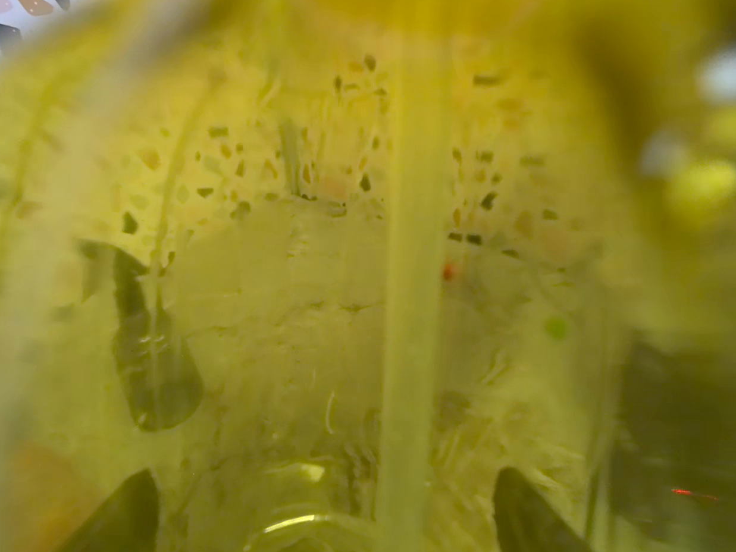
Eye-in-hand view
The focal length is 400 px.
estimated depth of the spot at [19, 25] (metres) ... 0.449
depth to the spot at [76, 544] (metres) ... 0.067
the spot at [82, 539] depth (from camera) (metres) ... 0.069
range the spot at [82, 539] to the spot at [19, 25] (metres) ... 0.637
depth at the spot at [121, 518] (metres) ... 0.078
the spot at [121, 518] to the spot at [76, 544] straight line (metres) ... 0.012
